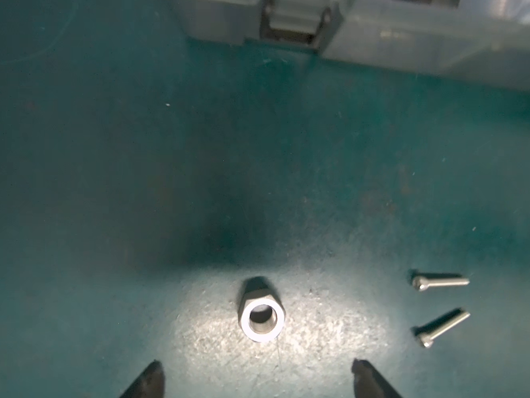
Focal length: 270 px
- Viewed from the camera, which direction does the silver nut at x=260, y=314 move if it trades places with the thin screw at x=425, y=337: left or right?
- right
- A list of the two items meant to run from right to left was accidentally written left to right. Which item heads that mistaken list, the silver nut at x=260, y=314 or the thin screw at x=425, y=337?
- the silver nut
